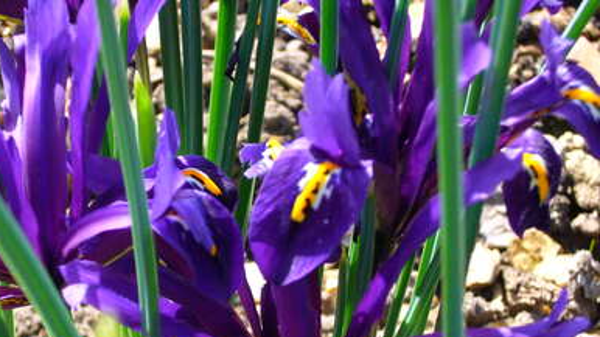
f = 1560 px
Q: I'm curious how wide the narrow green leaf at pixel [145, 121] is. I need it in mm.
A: 3 millimetres
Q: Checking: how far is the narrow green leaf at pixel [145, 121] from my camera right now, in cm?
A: Estimated at 29.1 centimetres.
